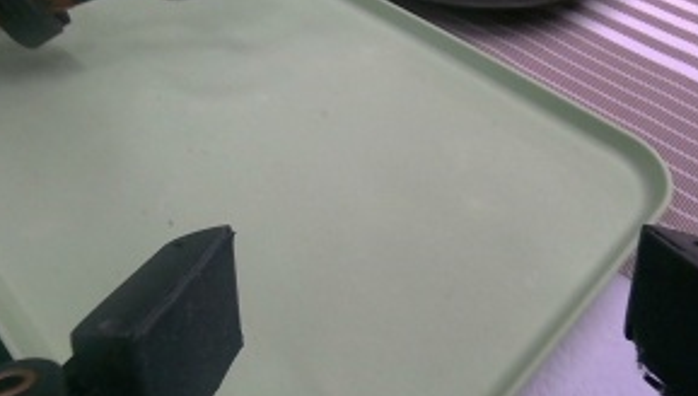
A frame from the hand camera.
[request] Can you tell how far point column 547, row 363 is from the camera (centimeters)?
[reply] 19.6
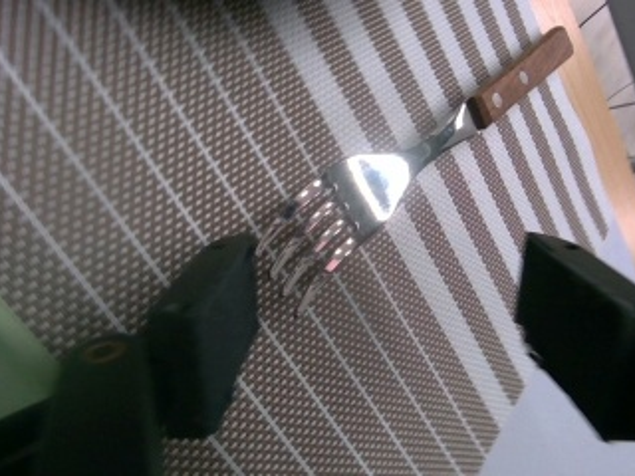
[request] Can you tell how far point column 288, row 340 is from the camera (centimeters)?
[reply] 11.1
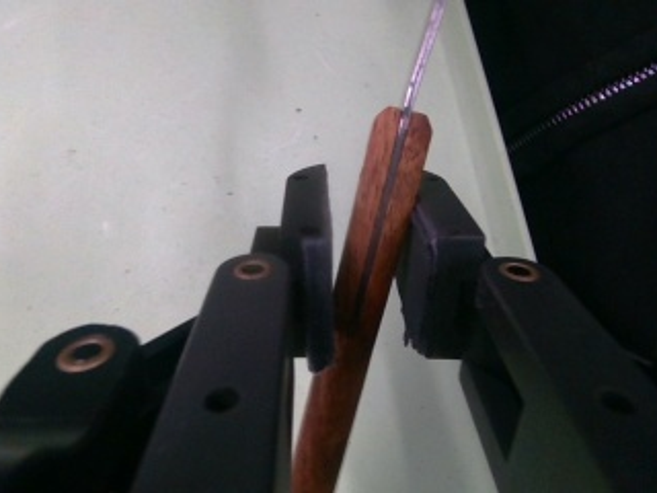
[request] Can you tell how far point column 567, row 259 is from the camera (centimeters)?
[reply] 18.0
